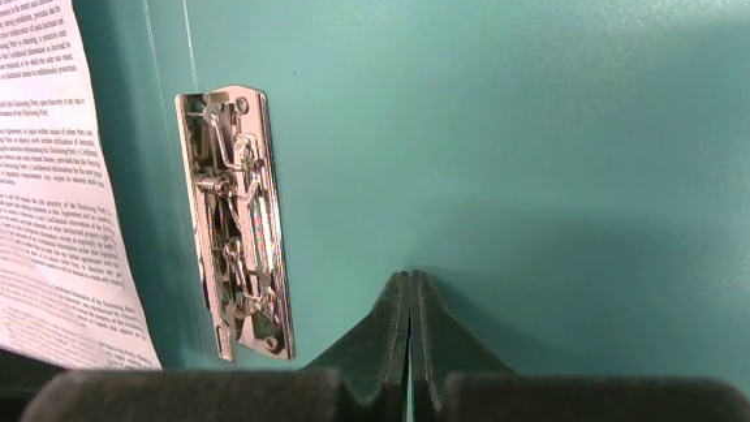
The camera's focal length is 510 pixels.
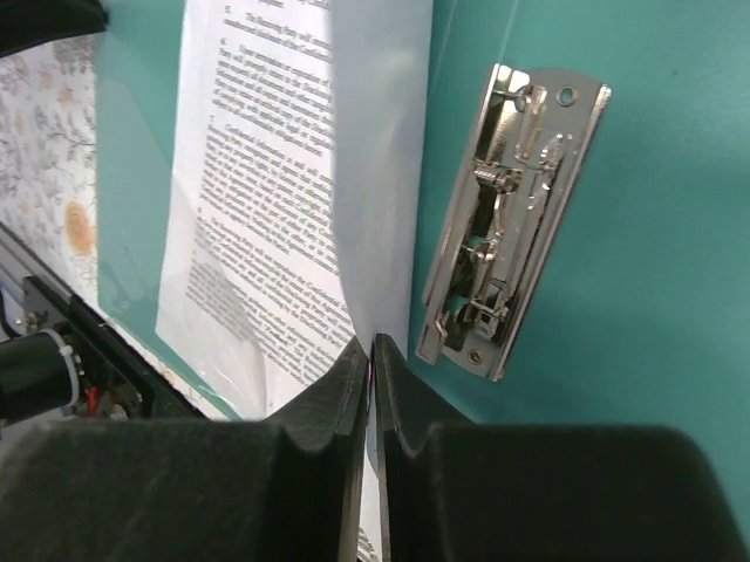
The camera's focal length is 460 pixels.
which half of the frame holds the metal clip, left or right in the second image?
Right.
